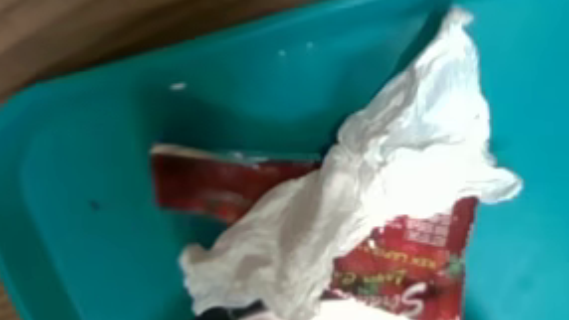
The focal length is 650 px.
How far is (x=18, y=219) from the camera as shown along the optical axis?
290mm

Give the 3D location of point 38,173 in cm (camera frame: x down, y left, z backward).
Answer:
(0.5, 9.6, -28.5)

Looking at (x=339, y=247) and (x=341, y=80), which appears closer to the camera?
(x=339, y=247)

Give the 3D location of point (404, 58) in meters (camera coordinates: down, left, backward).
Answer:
(-0.042, -0.049, -0.260)

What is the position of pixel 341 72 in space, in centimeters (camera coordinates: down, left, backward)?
(-3.6, -2.3, -26.4)

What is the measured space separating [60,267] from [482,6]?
0.21 metres

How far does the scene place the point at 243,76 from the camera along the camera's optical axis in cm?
26.7

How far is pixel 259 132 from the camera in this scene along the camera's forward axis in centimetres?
27.5

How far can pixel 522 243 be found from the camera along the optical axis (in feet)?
0.94

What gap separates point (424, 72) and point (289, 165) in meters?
0.07

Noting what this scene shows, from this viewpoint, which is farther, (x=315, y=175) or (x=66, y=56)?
(x=66, y=56)

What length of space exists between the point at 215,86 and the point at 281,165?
1.63 inches

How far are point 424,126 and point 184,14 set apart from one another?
0.343 ft

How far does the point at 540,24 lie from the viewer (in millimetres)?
252

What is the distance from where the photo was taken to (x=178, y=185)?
0.27 metres

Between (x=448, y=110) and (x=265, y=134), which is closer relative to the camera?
(x=448, y=110)

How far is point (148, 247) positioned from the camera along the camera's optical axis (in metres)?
0.29

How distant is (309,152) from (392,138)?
50 millimetres

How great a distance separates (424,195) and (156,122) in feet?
0.37

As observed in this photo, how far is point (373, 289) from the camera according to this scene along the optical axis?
0.27 metres

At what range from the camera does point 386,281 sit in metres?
0.27
